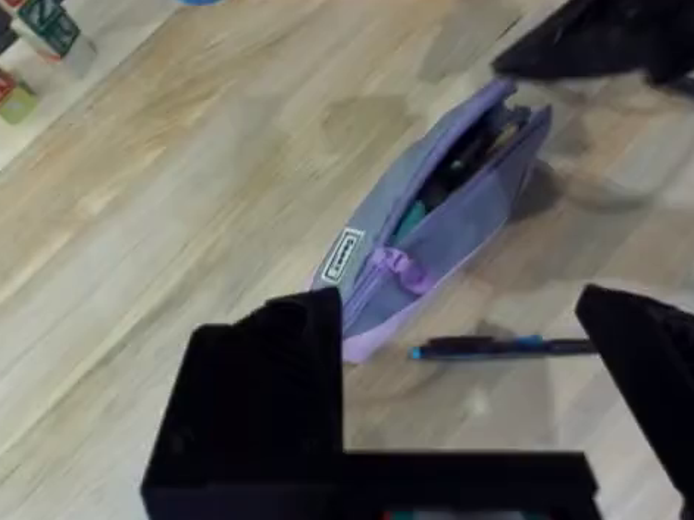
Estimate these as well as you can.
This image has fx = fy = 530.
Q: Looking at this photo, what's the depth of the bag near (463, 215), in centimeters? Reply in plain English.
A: The camera is 34.8cm from the bag near (463, 215).
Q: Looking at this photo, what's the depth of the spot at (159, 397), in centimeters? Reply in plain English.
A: The camera is 39.8cm from the spot at (159, 397).
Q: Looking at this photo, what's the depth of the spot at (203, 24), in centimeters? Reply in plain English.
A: The camera is 46.8cm from the spot at (203, 24).
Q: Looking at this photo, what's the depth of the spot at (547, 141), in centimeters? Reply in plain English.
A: The camera is 43.0cm from the spot at (547, 141).
